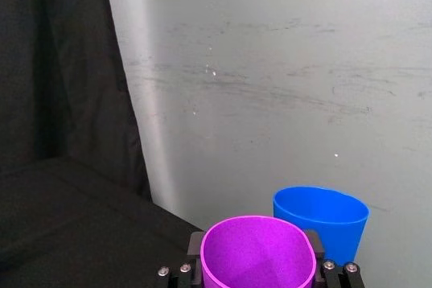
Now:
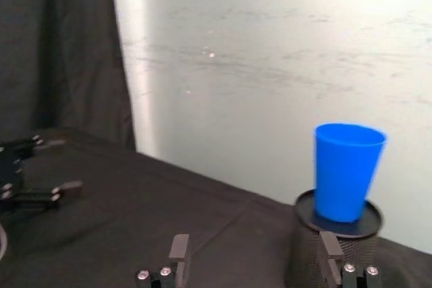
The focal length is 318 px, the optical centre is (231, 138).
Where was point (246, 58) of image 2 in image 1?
[249, 76]
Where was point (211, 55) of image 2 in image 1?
[214, 73]
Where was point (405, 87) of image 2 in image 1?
out of view
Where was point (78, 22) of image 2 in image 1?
[77, 48]
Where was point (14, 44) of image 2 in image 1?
[8, 77]
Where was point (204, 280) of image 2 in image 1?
out of view
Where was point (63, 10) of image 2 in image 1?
[59, 37]
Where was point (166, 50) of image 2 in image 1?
[170, 69]
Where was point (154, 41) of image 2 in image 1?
[158, 60]
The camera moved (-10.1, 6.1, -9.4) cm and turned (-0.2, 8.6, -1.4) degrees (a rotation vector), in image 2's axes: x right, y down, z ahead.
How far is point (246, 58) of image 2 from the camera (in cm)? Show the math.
In image 1: (249, 76)
Lens distortion: small
Corrected for the turn = (249, 76) rotated by (0.2, -8.6, 1.4) degrees = (203, 75)
Parallax in x = 203 - 246 = -43 px
Pixels from centre = 203 - 231 = -28 px
Depth = (focal length · move right - pixels from centre · move ahead) / parallax = (318 · (-10.1) - (-28) · (-9.4)) / (-43) = (-3211.8 - 263.2) / (-43) = -3475 / (-43) = 80.8 cm
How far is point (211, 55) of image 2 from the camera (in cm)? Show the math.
In image 1: (214, 73)
Lens distortion: small
Corrected for the turn = (214, 73) rotated by (0.2, -8.6, 1.4) degrees = (167, 70)
Parallax in x = 167 - 211 = -44 px
Pixels from centre = 167 - 231 = -64 px
Depth = (focal length · move right - pixels from centre · move ahead) / parallax = (318 · (-10.1) - (-64) · (-9.4)) / (-44) = (-3211.8 - 601.6) / (-44) = -3813.4 / (-44) = 86.7 cm
